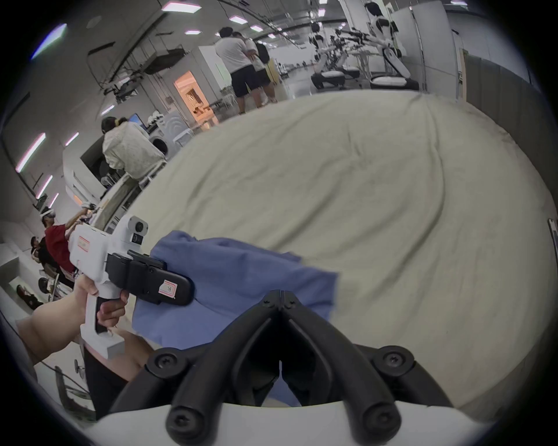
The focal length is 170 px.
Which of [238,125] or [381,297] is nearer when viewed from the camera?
[381,297]

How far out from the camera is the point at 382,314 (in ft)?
0.42

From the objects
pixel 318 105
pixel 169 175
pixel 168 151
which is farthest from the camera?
pixel 168 151

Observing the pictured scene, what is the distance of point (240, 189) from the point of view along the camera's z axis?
13.35 inches

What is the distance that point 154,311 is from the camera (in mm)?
151

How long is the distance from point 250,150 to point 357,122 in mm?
324

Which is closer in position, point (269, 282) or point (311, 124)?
point (269, 282)

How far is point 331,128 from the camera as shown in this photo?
1.282 ft

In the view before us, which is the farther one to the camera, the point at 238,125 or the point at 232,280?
the point at 238,125

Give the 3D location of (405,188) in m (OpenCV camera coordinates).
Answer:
(0.198, -0.054, 0.205)

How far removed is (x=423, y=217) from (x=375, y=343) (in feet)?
0.56

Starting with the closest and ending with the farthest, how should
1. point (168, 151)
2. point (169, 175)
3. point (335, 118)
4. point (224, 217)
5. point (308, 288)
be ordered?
point (308, 288), point (224, 217), point (335, 118), point (169, 175), point (168, 151)

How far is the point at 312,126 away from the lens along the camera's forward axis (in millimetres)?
434

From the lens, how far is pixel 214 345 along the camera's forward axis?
58 millimetres

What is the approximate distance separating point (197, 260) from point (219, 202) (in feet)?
0.65

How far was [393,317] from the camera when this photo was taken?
121mm

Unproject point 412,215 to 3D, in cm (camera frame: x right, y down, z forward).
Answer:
(18.1, -1.0, 17.7)

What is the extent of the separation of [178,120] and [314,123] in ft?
9.35

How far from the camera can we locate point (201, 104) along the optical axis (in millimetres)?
5666

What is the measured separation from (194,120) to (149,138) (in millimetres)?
5743

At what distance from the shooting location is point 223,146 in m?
0.58

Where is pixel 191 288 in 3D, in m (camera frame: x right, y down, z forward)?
(-0.100, 0.074, 0.161)

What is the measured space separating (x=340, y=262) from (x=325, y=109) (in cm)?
58.1
